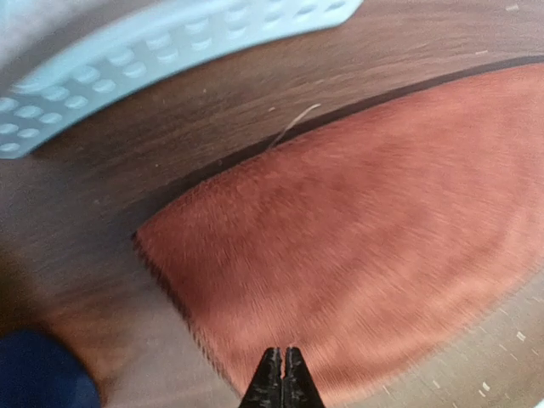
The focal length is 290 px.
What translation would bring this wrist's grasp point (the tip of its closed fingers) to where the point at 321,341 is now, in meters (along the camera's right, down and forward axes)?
(0.021, 0.014, 0.045)

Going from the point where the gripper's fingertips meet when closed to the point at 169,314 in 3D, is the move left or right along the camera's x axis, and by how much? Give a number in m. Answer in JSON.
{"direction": "left", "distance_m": 0.056}

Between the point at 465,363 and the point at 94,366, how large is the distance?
0.804 ft

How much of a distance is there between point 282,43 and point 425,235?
123 millimetres

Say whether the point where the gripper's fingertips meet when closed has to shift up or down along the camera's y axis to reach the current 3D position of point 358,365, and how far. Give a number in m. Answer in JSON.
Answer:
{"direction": "down", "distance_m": 0.032}

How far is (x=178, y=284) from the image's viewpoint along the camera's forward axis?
0.414ft

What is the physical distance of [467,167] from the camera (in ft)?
0.46

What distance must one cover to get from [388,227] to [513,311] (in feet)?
0.46

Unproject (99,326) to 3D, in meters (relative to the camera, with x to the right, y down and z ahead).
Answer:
(-0.098, 0.063, 0.127)

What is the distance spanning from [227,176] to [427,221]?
106 millimetres

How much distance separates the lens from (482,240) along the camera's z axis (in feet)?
0.47

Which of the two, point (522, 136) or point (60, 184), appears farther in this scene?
point (522, 136)

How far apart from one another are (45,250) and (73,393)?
80 mm

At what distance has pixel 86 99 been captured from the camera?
0.10 meters

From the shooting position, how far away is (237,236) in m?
0.13

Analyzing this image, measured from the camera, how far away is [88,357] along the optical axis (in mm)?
128

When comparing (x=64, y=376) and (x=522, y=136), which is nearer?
(x=64, y=376)

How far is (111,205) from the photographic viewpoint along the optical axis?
123mm

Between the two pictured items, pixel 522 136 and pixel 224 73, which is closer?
pixel 224 73

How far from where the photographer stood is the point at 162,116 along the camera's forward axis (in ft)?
0.40

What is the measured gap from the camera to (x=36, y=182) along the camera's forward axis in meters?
0.12

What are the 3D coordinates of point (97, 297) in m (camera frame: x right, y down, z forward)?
(-0.096, 0.045, 0.126)

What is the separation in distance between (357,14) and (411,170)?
0.09 m

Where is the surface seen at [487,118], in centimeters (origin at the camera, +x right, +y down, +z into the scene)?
(12.9, -5.8, 13.8)

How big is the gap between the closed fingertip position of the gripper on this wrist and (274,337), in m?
0.04
